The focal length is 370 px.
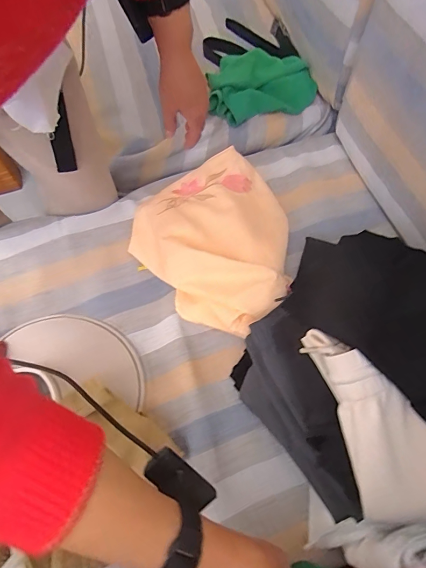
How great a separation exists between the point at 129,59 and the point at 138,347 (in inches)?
29.67

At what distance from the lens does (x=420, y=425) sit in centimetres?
40.0

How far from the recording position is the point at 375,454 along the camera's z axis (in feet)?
1.295

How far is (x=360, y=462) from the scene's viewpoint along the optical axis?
0.397 meters

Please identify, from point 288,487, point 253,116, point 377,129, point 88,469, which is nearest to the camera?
point 88,469

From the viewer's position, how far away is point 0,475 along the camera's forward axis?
227mm

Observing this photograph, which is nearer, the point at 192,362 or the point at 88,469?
the point at 88,469

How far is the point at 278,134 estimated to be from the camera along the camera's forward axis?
855 millimetres

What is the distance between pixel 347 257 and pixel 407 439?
0.249 metres

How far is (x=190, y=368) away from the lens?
58.7 centimetres

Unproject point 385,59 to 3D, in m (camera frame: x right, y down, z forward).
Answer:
(0.280, -0.364, 0.594)

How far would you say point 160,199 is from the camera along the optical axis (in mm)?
698

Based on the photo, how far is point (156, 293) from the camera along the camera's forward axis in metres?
0.651

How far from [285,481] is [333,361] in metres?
0.214

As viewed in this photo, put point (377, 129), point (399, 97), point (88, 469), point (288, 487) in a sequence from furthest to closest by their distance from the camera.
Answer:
point (377, 129), point (399, 97), point (288, 487), point (88, 469)

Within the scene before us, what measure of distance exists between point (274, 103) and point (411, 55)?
338 mm

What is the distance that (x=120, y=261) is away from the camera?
0.684 meters

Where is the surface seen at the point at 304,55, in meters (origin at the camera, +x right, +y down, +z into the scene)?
(0.215, -0.536, 0.860)

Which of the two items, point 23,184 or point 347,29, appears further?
point 23,184

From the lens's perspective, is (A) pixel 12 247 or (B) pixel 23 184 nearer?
(A) pixel 12 247

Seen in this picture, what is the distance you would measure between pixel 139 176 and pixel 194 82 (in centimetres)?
34.2

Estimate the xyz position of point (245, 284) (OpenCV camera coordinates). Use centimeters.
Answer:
(5.2, 0.0, 58.2)

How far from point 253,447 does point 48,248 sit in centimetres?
50.4
